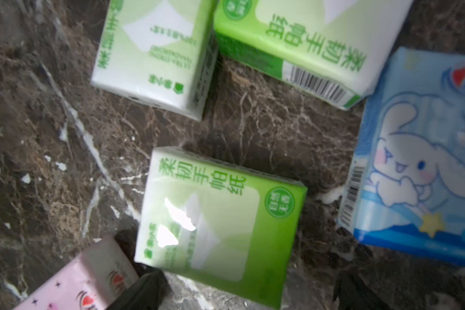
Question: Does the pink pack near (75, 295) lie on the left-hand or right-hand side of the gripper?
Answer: left

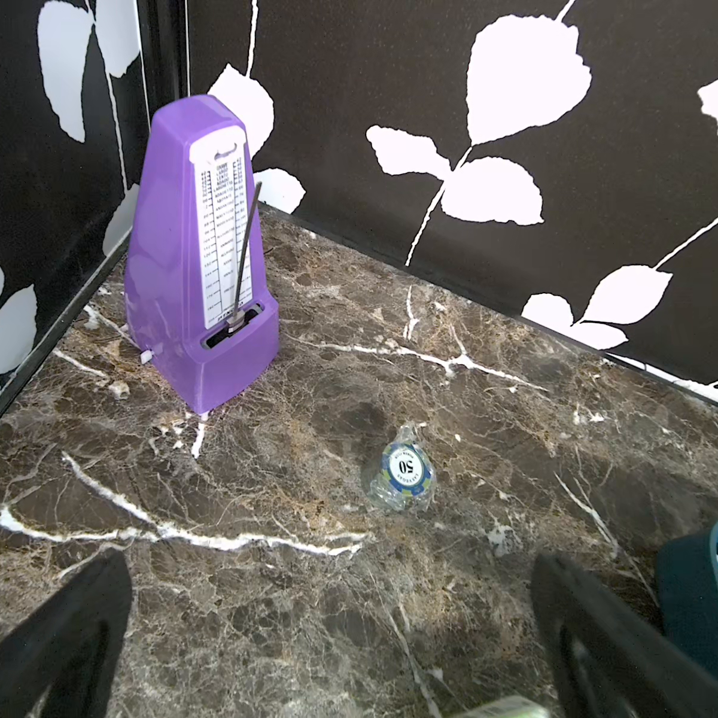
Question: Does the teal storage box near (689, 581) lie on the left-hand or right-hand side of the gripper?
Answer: right

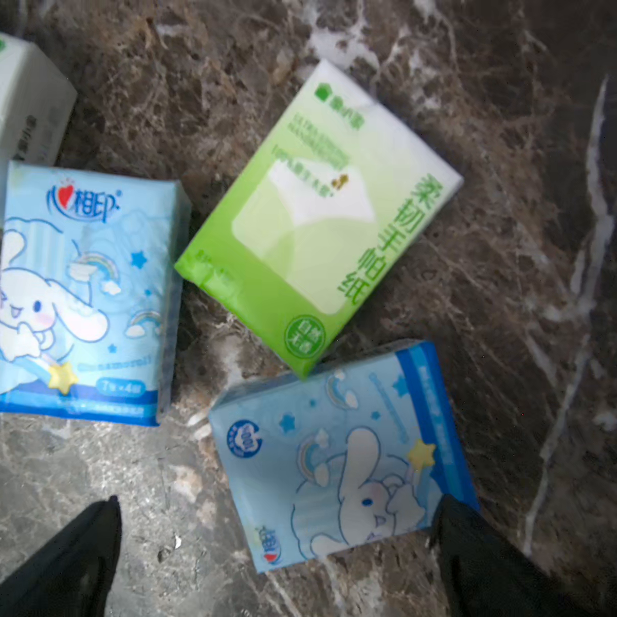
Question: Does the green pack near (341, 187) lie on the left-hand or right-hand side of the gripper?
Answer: right

